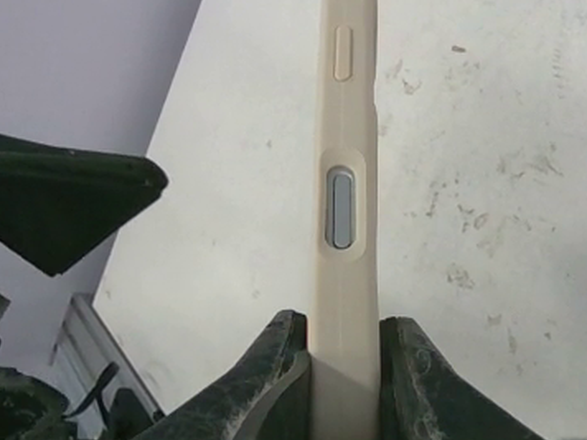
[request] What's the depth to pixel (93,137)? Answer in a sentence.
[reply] In camera coordinates, pixel (93,137) has a depth of 78.4 cm.
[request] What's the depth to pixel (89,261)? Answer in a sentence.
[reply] In camera coordinates, pixel (89,261) has a depth of 81.7 cm.
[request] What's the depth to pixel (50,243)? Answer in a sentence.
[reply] In camera coordinates, pixel (50,243) has a depth of 27.7 cm.
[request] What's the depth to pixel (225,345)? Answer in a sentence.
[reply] In camera coordinates, pixel (225,345) has a depth of 55.9 cm.
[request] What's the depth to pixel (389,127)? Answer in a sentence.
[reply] In camera coordinates, pixel (389,127) has a depth of 45.8 cm.
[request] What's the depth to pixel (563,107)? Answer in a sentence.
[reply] In camera coordinates, pixel (563,107) has a depth of 35.2 cm.
